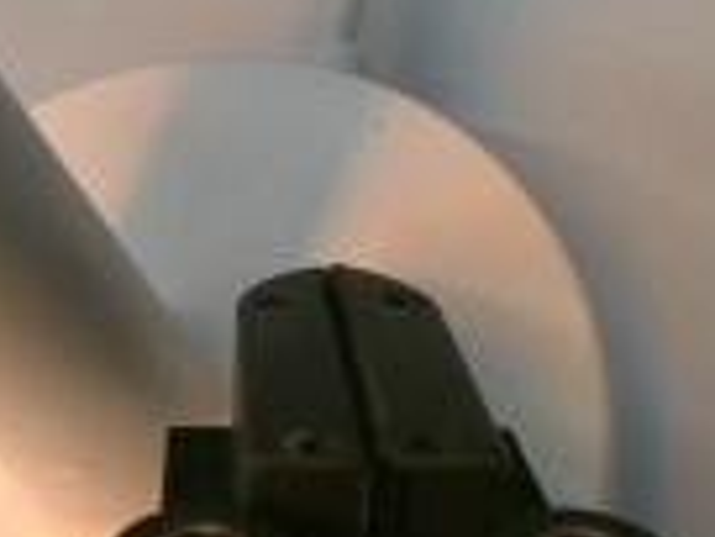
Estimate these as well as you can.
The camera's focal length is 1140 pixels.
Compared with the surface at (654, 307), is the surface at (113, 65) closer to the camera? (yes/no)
no
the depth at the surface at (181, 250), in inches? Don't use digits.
five inches
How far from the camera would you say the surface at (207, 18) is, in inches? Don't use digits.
seven inches
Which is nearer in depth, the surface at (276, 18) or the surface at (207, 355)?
the surface at (207, 355)
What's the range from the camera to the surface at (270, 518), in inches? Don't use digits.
three inches
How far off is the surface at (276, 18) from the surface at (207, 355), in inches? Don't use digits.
four inches
